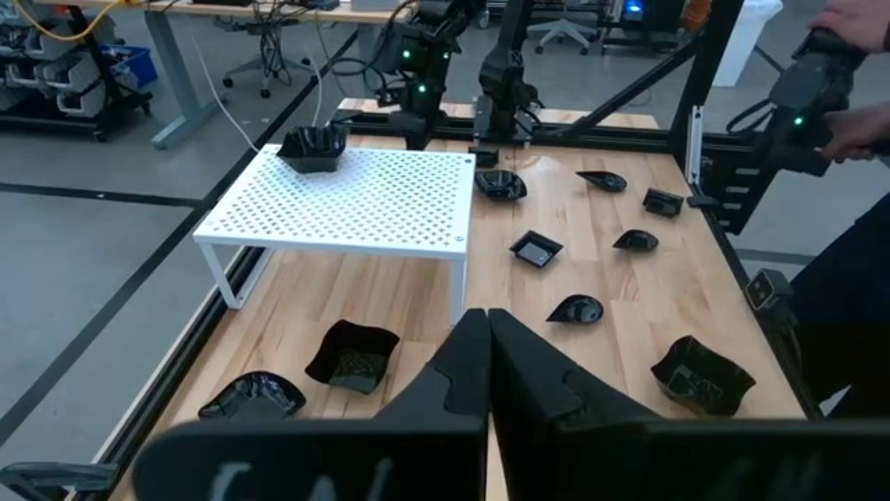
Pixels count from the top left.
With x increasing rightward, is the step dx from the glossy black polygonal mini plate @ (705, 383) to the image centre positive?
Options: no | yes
no
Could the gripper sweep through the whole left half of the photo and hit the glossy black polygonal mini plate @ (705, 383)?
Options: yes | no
no
